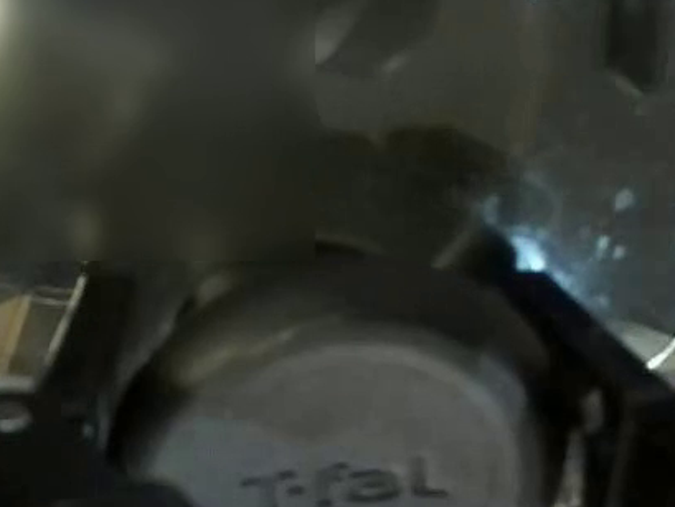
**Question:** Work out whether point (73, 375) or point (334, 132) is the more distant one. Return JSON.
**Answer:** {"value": "point (334, 132)"}

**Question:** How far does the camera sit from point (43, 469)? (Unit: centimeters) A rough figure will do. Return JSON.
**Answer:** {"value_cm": 11}

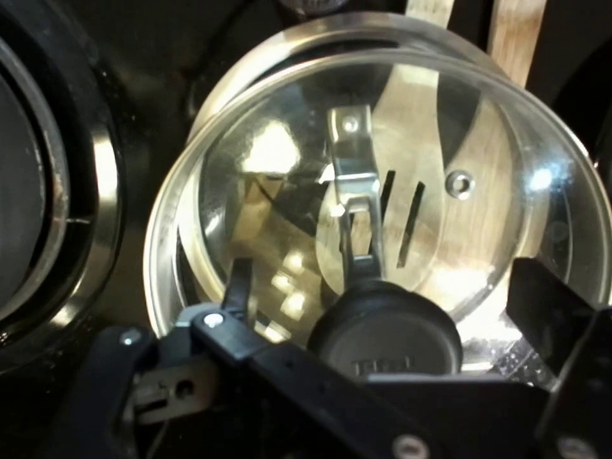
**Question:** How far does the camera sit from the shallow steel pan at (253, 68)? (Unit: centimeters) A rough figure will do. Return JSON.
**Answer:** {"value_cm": 21}

